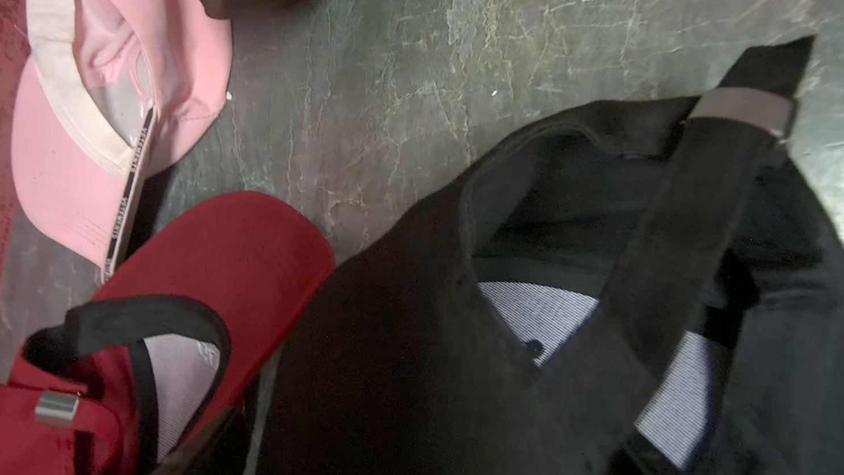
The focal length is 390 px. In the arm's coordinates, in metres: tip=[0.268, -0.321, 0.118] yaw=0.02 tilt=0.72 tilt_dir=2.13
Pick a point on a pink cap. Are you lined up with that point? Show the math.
Pink cap: at (123, 79)
Where the gripper would land if lowered vertically: (504, 341)
Gap right in the image ≈ -0.315 m
Gap up in the image ≈ 0.184 m
Image right, in the arm's axes = (cos(yaw), sin(yaw)) = (cos(0.02), sin(0.02)) = (1.000, 0.020)
Image up, in the arm's axes = (-sin(yaw), cos(yaw)) = (-0.020, 1.000)
Move = gap right × image right + gap up × image up = -0.315 × (1.000, 0.020) + 0.184 × (-0.020, 1.000) = (-0.319, 0.178) m
Target = tip + move = (0.268, -0.321) + (-0.319, 0.178) = (-0.051, -0.143) m
Distance to move = √((-0.319)² + 0.178²) = 0.365 m
Lined up (within 0.02 m)? 0.365 ≥ 0.02, so no
